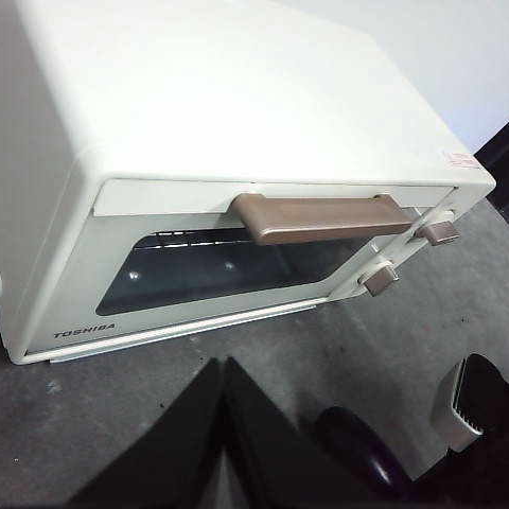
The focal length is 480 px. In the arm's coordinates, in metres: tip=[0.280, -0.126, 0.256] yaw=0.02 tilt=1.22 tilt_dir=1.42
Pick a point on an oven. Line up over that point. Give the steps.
Oven: at (195, 139)
Where the gripper would land: below the image
Error right in the image ≈ -0.009 m
Error up in the image ≈ 0.137 m
Image right, in the arm's axes = (cos(yaw), sin(yaw)) = (cos(0.02), sin(0.02)) = (1.000, 0.020)
Image up, in the arm's axes = (-sin(yaw), cos(yaw)) = (-0.020, 1.000)
Move = error right · image right + error up · image up = -0.009 · (1.000, 0.020) + 0.137 · (-0.020, 1.000) = (-0.012, 0.137) m
New position = tip + move = (0.280, -0.126) + (-0.012, 0.137) = (0.268, 0.011) m
Distance to move = √((-0.012)² + 0.137²) = 0.138 m
Lined up already (within 0.02 m)? 0.138 ≥ 0.02, so no
